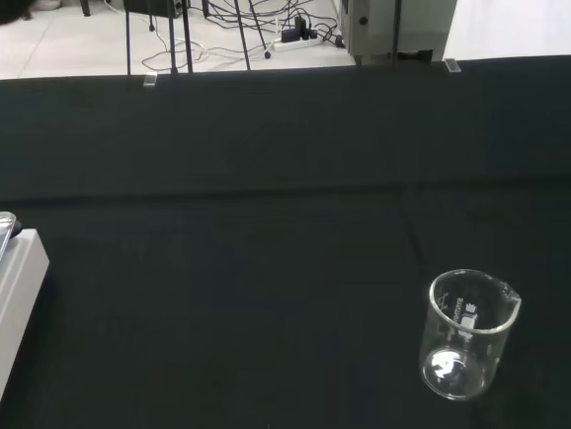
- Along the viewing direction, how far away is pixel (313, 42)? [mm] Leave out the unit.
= 2742
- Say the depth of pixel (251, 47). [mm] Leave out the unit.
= 2715
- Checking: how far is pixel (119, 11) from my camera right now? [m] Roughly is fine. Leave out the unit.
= 3.07
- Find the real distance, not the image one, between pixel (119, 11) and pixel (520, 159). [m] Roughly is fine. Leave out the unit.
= 2.71
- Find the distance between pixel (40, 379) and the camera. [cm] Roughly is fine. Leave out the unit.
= 55
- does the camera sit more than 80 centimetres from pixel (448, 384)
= No.
